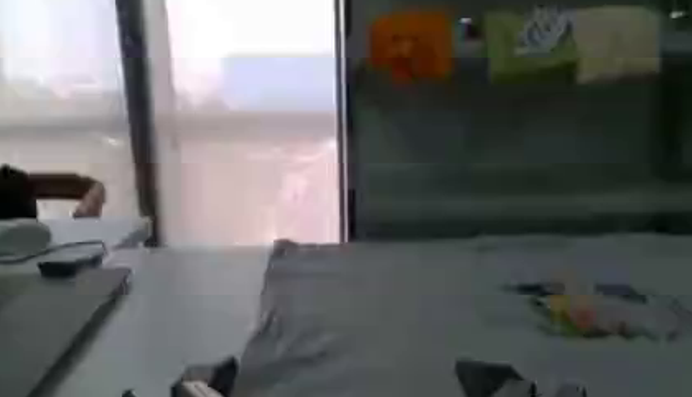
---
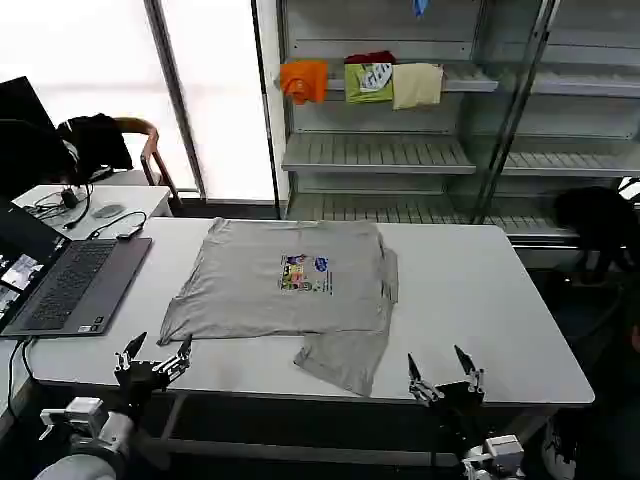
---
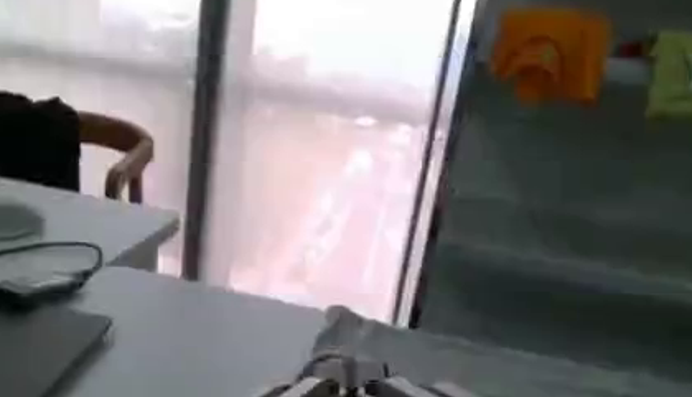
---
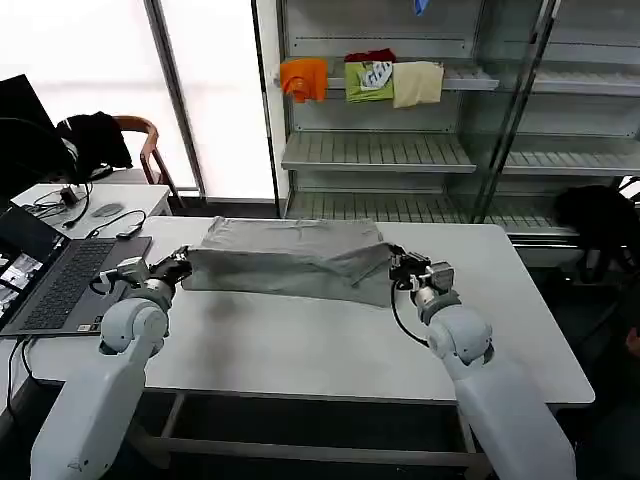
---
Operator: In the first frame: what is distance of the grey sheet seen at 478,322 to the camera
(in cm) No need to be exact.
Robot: approximately 50 centimetres
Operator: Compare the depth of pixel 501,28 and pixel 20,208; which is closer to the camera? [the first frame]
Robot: pixel 501,28
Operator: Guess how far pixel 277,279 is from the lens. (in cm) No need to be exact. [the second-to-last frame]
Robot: approximately 175 centimetres
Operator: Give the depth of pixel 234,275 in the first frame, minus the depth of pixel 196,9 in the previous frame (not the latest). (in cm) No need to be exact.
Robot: -101 centimetres
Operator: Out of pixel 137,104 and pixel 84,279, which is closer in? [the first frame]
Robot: pixel 84,279
